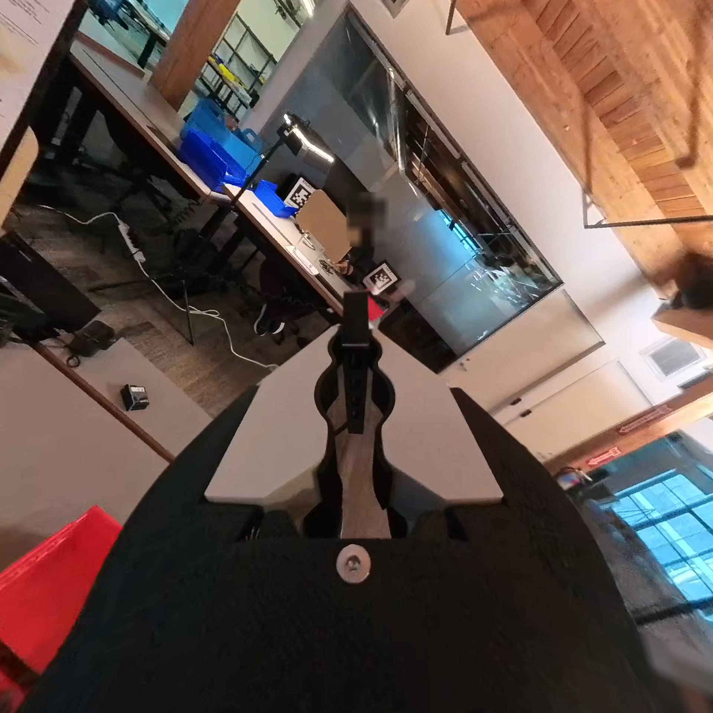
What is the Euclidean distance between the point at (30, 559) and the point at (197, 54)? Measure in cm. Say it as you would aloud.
Three hundred twenty centimetres
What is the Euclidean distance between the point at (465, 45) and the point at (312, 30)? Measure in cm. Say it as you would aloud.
One hundred fifty-six centimetres
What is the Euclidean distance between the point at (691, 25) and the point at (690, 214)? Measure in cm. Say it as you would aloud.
One hundred sixty-eight centimetres
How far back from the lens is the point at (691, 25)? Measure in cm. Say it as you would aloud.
One hundred seventy-six centimetres
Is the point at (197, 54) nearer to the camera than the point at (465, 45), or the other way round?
The point at (197, 54)
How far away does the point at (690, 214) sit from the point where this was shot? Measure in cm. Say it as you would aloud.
Two hundred eighty centimetres
